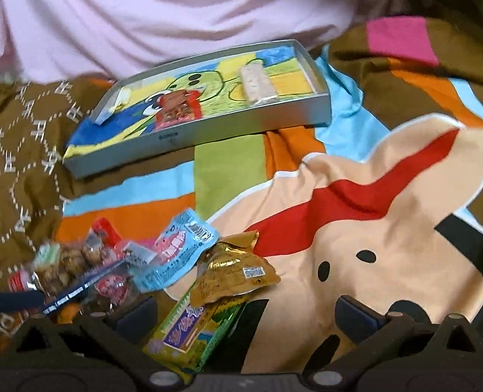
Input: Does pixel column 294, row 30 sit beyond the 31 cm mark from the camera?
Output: yes
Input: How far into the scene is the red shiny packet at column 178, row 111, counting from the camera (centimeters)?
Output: 35.7 cm
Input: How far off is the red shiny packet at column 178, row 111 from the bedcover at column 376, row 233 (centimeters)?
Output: 28.6 cm
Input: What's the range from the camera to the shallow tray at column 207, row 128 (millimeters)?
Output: 299 mm
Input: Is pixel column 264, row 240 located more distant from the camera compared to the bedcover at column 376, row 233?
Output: yes
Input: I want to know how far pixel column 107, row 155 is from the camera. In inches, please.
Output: 12.6 in
